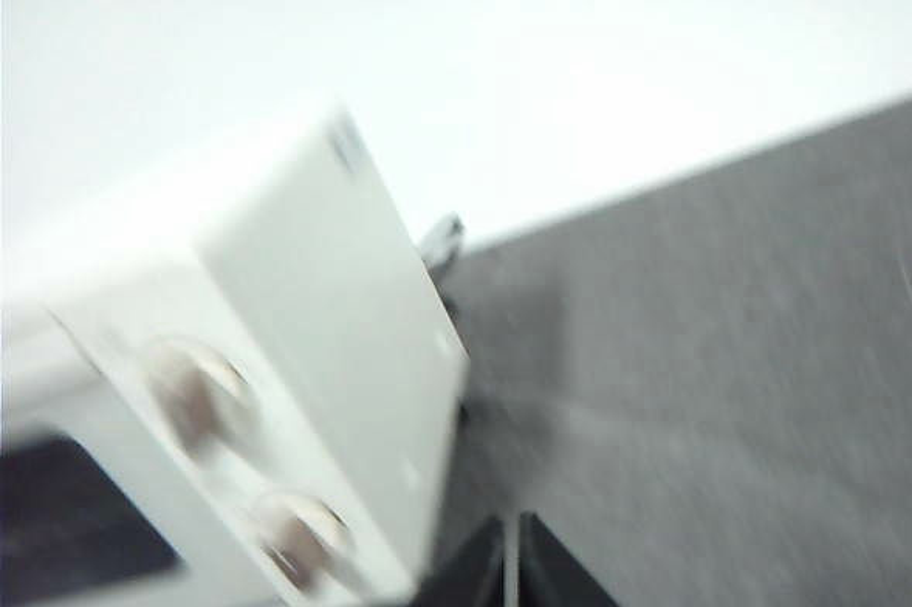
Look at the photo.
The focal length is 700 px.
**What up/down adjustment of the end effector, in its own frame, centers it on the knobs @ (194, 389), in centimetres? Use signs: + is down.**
2.7

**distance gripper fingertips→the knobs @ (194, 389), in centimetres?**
17.7

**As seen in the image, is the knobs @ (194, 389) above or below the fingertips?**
above

